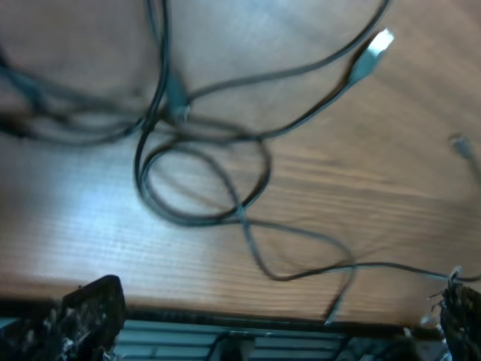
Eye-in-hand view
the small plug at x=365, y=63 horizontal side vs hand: right
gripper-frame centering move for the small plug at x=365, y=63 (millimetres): right: 65, up: 41
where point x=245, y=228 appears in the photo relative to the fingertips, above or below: above
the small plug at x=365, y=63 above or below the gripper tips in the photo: above
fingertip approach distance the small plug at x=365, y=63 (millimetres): 215
